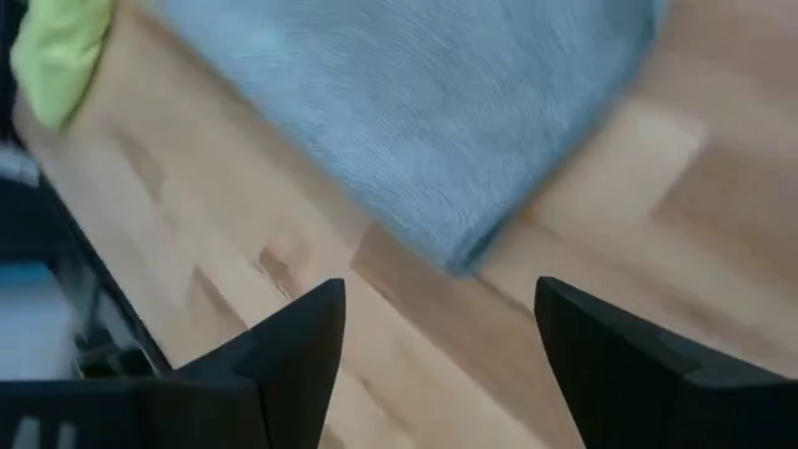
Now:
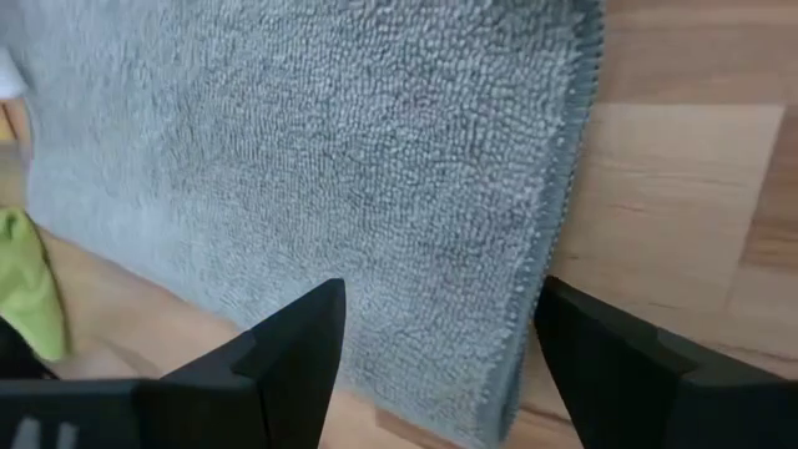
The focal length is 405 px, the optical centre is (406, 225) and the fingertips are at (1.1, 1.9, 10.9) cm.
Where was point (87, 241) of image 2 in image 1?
[190, 26]
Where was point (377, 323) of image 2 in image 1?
[417, 172]
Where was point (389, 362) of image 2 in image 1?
[415, 197]
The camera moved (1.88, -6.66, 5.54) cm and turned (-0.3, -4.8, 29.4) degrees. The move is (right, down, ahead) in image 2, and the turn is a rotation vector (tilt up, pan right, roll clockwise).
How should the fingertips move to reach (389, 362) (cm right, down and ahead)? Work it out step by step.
In image 1: (415, 197)
Lens distortion: small
Corrected for the turn = (415, 197) rotated by (0.3, 4.8, -29.4) degrees = (432, 185)
Disparity in y = 185 - 362 = -177 px
Pixels from centre = 185 - 225 = -40 px
Depth = (focal length * move down - pixels from centre * move ahead) / disparity = (405 * (-6.66) - (-40) * 5.54) / (-177) = (-2697.3 - (-221.6)) / (-177) = -2475.7 / (-177) = 14.0 cm
Right of the camera = (x - centre x) * depth / focal length = (389 - 406) * 14.0 / 405 = -0.6 cm
Down from the camera = (y - centre y) * depth / focal length = (362 - 225) * 14.0 / 405 = 4.7 cm
From the fingertips = (right, down, depth) - fingertips = (-0.6, 4.7, 14.0) - (1.1, 1.9, 10.9) = (-1.7, 2.8, 3.1) cm
Would closing now pinch that exact spot? no
